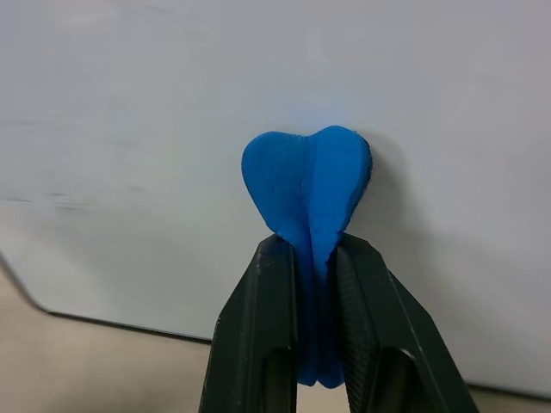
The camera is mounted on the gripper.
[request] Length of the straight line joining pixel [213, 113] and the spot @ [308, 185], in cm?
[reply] 4.0
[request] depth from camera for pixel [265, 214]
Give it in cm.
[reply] 8.8
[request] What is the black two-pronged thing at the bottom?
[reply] A gripper
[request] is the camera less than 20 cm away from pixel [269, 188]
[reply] yes
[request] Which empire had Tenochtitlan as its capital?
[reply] The Aztec Empire
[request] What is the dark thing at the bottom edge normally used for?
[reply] It is used for grasping and holding objects.
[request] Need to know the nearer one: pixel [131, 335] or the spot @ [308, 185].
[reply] spot @ [308, 185]
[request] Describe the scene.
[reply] Two black gripper fingers are pinching a soft-looking blue object, whose top flares into two rounded lobes. Behind it is a smooth white surface with rounded corners and a dark edge, with a blurry beige area beyond.
